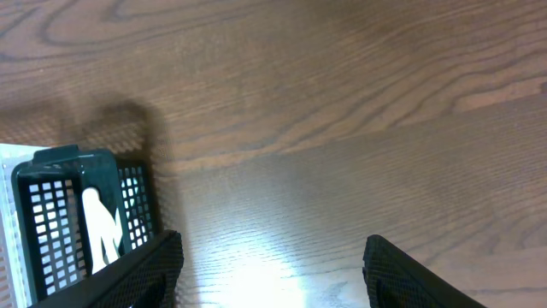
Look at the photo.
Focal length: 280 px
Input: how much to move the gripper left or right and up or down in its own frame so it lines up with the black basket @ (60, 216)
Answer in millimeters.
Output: Left 276 mm, then down 153 mm.
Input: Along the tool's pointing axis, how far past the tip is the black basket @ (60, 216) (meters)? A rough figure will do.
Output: About 0.22 m.
